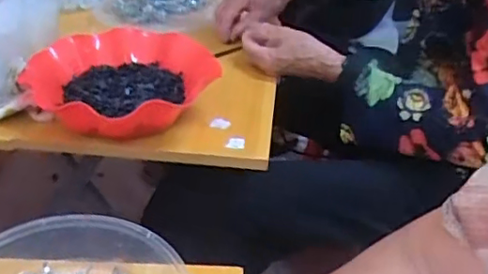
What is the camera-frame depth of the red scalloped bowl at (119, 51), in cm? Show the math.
Opposite edges: (17, 78), (219, 77)
Real span parallel to the image plane ≈ 24.4 cm
Span in pixels = √((219 − 17)² + (78 − 77)²) = 202 px
Focal length ≈ 600 px
Distance from the camera = focal length × real span / span in pixels = 600 × 24.4 / 202 = 72.5 cm
